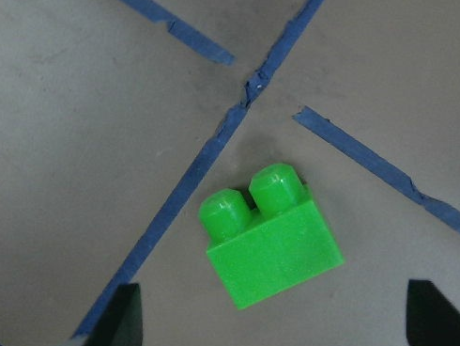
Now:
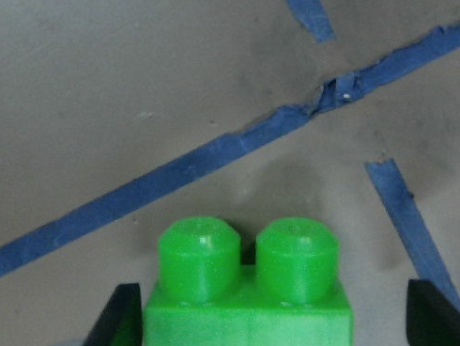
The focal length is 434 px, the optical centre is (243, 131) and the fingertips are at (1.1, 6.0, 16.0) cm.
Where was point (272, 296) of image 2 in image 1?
[268, 213]
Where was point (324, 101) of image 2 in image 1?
[249, 95]
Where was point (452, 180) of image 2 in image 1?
[346, 100]
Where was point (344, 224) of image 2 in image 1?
[298, 156]
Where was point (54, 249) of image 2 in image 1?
[151, 250]
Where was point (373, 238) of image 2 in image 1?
[318, 155]
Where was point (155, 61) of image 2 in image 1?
[149, 122]
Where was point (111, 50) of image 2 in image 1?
[124, 128]
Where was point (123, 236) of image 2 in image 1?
[183, 224]
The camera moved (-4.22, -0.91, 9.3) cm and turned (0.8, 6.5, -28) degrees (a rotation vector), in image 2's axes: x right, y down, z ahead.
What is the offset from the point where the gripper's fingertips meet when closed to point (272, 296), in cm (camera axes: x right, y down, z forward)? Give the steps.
In image 1: (268, 213)
Lens distortion: small
Without the rotation = (268, 213) rotated by (-0.8, -6.5, 28) degrees = (177, 210)
Parallax in x = 177 - 272 = -95 px
Pixels from centre = 177 - 243 = -66 px
Depth = (focal length · move right - pixels from centre · move ahead) / parallax = (434 · (-4.22) - (-66) · 9.3) / (-95) = (-1831.48 - (-613.8)) / (-95) = -1217.68 / (-95) = 12.8 cm
Right of the camera = (x - centre x) · depth / focal length = (272 - 243) · 12.8 / 434 = 0.9 cm
Down from the camera = (y - centre y) · depth / focal length = (296 - 131) · 12.8 / 434 = 4.9 cm
From the fingertips = (right, down, depth) - fingertips = (0.9, 4.9, 12.8) - (1.1, 6.0, 16.0) = (-0.2, -1.1, -3.2) cm
Would closing now pinch that exact spot? maybe
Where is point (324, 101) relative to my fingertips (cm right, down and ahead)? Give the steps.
In image 1: (249, 95)
Lens distortion: small
Without the rotation = (249, 95) rotated by (-0.8, -6.5, 28) degrees = (216, 96)
Parallax in x = 216 - 324 = -108 px
Pixels from centre = 216 - 243 = -27 px
Depth = (focal length · move right - pixels from centre · move ahead) / parallax = (434 · (-4.22) - (-27) · 9.3) / (-108) = (-1831.48 - (-251.1)) / (-108) = -1580.38 / (-108) = 14.6 cm
Right of the camera = (x - centre x) · depth / focal length = (324 - 243) · 14.6 / 434 = 2.7 cm
Down from the camera = (y - centre y) · depth / focal length = (101 - 131) · 14.6 / 434 = -1.0 cm
From the fingertips = (right, down, depth) - fingertips = (2.7, -1.0, 14.6) - (1.1, 6.0, 16.0) = (1.6, -7.0, -1.4) cm
Would closing now pinch that exact spot? no
